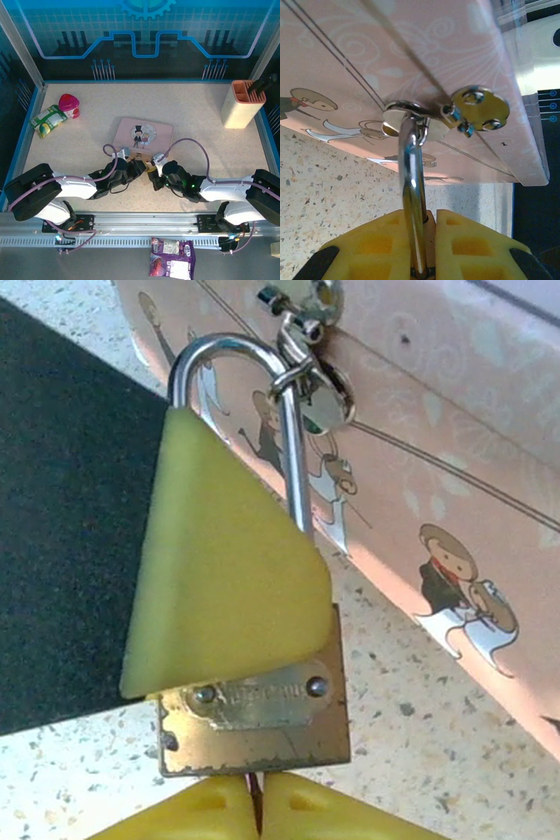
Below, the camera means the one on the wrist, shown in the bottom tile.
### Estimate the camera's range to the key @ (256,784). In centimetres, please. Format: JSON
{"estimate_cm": 8.5}

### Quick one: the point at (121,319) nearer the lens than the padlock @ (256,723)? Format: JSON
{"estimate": false}

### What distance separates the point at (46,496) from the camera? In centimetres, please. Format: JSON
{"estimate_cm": 6.2}

